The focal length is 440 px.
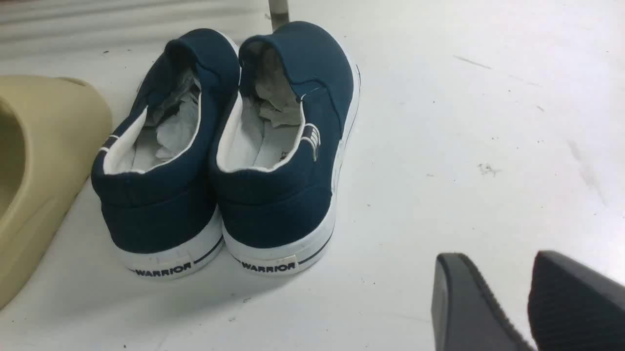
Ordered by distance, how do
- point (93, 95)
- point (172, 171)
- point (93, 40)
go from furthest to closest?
point (93, 40) > point (93, 95) > point (172, 171)

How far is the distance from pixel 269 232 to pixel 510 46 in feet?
1.160

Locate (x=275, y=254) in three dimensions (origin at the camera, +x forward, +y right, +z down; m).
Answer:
(0.250, -0.021, 0.042)

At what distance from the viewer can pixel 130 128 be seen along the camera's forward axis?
0.293 metres

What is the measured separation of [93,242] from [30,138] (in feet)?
0.280

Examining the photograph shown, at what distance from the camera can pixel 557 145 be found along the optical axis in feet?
1.113

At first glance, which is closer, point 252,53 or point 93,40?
point 252,53

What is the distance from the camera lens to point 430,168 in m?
0.325

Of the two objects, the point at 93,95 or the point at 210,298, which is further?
the point at 93,95

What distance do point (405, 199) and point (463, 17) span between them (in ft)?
1.007

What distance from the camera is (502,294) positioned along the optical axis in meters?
0.249

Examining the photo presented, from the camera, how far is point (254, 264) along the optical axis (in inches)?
10.08

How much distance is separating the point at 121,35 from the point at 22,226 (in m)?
0.306

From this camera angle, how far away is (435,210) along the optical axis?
29.6 centimetres

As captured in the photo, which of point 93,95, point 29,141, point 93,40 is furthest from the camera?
point 93,40

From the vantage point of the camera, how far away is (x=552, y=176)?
0.314 metres

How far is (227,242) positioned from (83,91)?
21.7 cm

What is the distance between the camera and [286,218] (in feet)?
0.781

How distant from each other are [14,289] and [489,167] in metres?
0.323

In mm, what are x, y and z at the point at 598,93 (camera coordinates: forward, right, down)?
(387, 250, -76)

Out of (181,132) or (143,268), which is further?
(181,132)

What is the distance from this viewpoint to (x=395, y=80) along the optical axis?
1.371 ft

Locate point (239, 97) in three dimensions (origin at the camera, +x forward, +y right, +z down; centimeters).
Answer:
(29.9, -4.9, -5.6)
